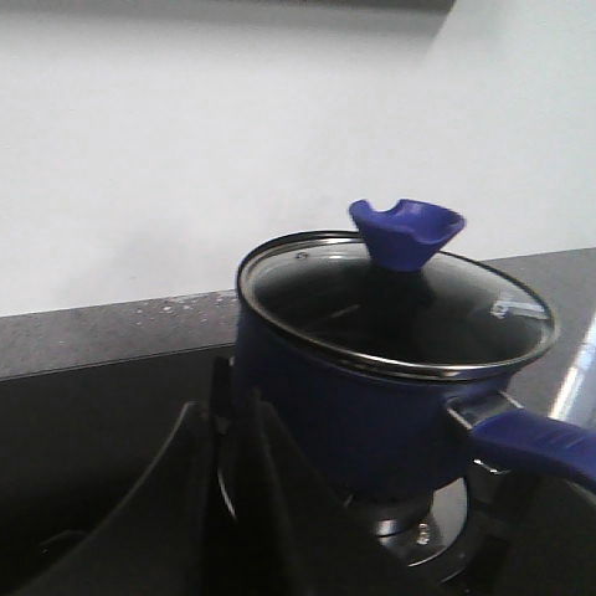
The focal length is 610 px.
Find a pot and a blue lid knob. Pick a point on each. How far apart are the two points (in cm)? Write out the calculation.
Pot: at (384, 342), depth ≈ 29.0 cm
Blue lid knob: at (404, 235), depth ≈ 30.0 cm
Offset across the image ≈ 5.3 cm
Depth offset = 30.0 - 29.0 = 1.0 cm
Distance = √(offset across the image² + depth offset²) = √(5.3² + 1.0²) = 5.4 cm
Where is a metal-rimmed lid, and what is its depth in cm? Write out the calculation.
Position in the image: (343, 297)
Edges: (238, 275), (551, 343)
Size in the image = √((551 - 238)² + (343 - 275)²) = 320 px
Real size ≈ 16.5 cm
Distance = focal length · real size / size in the image = 610 · 16.5 / 320 = 31.5 cm
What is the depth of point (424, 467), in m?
0.314
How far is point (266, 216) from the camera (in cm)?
61.2
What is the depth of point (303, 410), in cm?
31.6
